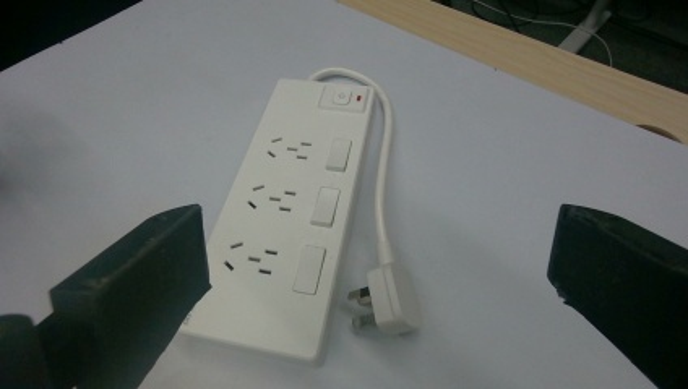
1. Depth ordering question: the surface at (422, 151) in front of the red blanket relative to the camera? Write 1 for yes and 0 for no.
I'd need a view that shows the red blanket, and this one doesn't.
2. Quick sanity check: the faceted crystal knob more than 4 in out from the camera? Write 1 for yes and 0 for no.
I'd need a view that shows the faceted crystal knob, and this one doesn't.
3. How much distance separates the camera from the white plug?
7.4 in
